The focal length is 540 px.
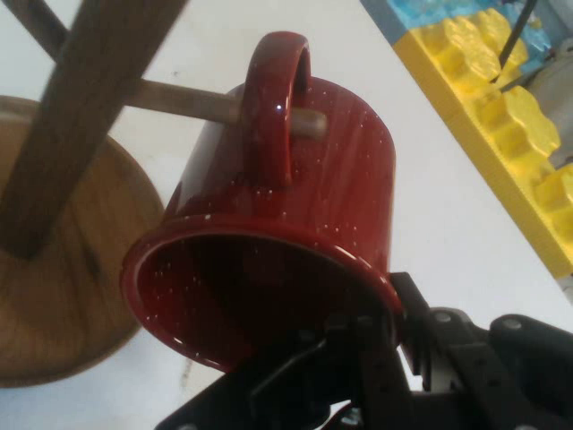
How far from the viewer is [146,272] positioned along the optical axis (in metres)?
0.17

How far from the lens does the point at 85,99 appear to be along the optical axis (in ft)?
0.56

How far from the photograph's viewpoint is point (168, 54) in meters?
0.39

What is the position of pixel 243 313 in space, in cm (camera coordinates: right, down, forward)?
(-1.7, 3.9, 21.6)

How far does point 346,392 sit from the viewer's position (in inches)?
5.61

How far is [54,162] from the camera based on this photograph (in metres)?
0.20

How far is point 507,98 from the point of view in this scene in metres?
0.85

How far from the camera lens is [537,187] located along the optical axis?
0.85 metres

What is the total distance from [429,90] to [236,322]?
0.72 meters

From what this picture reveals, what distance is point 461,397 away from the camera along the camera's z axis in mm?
108

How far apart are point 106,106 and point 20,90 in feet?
0.55

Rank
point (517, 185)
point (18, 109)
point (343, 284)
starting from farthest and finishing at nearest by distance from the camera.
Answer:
point (517, 185) > point (18, 109) > point (343, 284)

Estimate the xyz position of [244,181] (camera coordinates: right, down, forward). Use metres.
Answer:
(-0.012, -0.009, 0.149)

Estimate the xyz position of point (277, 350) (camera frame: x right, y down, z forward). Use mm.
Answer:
(-3, 33, 132)

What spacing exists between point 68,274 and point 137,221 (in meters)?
0.05

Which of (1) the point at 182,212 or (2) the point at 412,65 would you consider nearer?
(1) the point at 182,212

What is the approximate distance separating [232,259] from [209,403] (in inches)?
4.34

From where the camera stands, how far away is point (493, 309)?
47.0 cm

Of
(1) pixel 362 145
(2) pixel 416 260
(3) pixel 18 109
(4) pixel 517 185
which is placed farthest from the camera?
(4) pixel 517 185

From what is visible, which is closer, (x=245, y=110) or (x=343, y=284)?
(x=245, y=110)

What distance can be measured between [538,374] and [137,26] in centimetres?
13.4

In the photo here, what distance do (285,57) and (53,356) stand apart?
0.18m

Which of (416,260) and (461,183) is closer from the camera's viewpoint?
(416,260)
